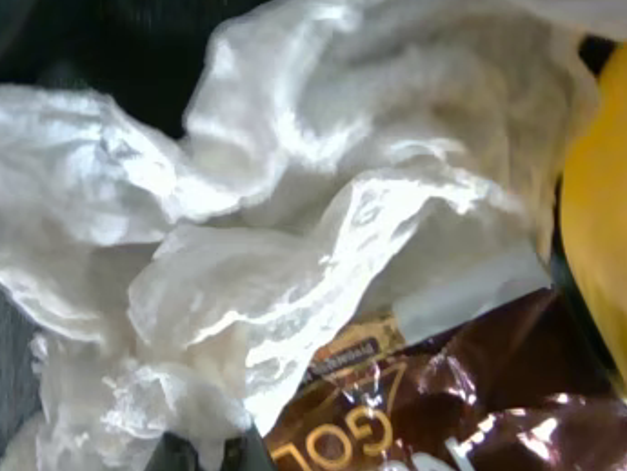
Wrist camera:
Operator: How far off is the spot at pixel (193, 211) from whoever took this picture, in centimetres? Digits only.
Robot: 8.5
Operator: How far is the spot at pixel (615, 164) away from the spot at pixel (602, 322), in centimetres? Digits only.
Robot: 2.3
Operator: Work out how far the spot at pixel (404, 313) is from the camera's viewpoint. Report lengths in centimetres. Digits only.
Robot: 9.3
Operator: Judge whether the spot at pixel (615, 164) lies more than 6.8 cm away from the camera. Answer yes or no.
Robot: yes
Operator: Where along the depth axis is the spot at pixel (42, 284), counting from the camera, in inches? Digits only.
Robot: 3.2
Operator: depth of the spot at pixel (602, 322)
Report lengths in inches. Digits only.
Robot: 3.7
